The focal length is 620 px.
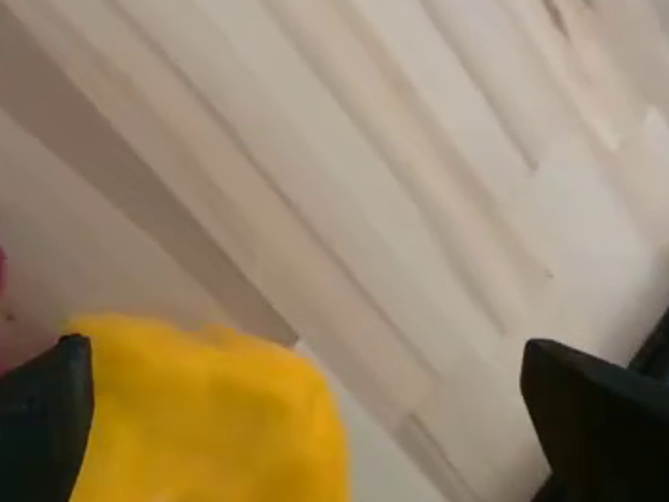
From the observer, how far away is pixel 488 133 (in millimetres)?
237

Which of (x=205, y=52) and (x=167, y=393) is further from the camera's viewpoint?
(x=205, y=52)

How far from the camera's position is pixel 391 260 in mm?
217

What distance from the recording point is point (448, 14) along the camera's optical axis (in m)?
0.230

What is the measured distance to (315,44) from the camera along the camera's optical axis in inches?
8.06

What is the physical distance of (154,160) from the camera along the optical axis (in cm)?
17.9

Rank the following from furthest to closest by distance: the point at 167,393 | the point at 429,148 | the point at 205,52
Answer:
the point at 429,148, the point at 205,52, the point at 167,393

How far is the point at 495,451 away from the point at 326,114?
139 mm

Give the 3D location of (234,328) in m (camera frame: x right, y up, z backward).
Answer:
(-0.032, -0.024, -0.189)

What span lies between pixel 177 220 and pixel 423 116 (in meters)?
0.097

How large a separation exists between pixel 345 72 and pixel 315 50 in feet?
0.043

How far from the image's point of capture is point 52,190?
166mm

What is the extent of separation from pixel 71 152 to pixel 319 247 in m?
0.083

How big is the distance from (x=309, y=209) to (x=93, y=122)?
0.073m

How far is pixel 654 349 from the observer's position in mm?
270

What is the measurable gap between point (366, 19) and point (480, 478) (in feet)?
0.557

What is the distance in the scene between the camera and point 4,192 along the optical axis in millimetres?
160

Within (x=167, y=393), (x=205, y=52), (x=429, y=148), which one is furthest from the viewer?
(x=429, y=148)

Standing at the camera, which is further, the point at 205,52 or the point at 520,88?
the point at 520,88

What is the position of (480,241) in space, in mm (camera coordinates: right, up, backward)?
(53, 3, -234)

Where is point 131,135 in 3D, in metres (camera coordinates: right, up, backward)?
(-0.060, 0.034, -0.176)

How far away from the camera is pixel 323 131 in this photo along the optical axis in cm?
20.5
